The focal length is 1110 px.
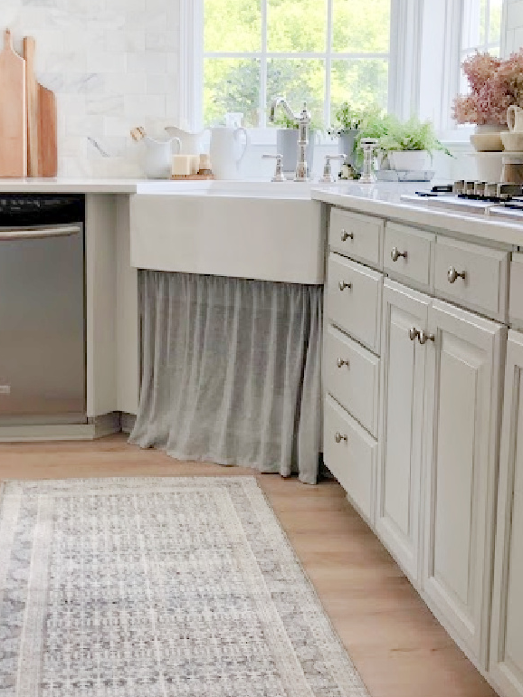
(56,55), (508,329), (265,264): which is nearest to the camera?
(508,329)

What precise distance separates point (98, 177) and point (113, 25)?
0.58 metres

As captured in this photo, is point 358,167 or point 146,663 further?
point 358,167

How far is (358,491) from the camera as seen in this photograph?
282cm

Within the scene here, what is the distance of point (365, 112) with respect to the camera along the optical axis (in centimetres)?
404

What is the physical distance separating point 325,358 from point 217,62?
1670 mm

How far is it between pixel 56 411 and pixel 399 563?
1.69m

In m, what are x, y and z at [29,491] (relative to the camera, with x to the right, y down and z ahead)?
(-0.69, 0.42, 3.23)

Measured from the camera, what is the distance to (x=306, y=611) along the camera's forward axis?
95.9 inches

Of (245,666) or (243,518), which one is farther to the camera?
(243,518)

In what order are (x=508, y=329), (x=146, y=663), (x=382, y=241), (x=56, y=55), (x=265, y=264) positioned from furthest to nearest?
(x=56, y=55)
(x=265, y=264)
(x=382, y=241)
(x=146, y=663)
(x=508, y=329)

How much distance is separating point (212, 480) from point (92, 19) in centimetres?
191

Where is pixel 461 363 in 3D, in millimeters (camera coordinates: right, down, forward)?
(357, 27, 2027)

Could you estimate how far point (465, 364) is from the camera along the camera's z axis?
2.01 m

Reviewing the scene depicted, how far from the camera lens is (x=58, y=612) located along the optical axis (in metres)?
2.39

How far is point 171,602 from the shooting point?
8.07 ft

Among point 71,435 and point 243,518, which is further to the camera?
point 71,435

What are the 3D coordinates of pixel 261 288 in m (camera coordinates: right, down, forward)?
(0.00, -0.18, 3.43)

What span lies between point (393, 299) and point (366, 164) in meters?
1.37

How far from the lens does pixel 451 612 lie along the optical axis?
6.79 ft

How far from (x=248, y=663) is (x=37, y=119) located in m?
2.63

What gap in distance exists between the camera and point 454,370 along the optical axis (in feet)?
6.78

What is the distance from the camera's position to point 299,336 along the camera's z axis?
337 cm
